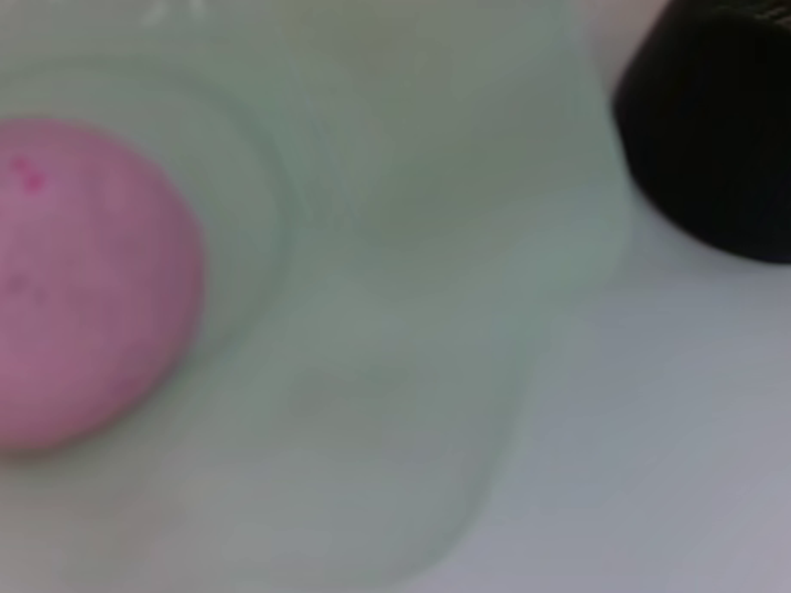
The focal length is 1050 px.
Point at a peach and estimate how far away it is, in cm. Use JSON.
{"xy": [30, 284], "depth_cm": 19.6}
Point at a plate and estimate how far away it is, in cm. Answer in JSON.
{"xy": [416, 117], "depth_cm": 26.3}
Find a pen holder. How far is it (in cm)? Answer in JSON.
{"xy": [786, 117], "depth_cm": 23.5}
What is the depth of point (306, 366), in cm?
24.0
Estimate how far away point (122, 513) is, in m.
0.219
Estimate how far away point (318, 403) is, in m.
0.237
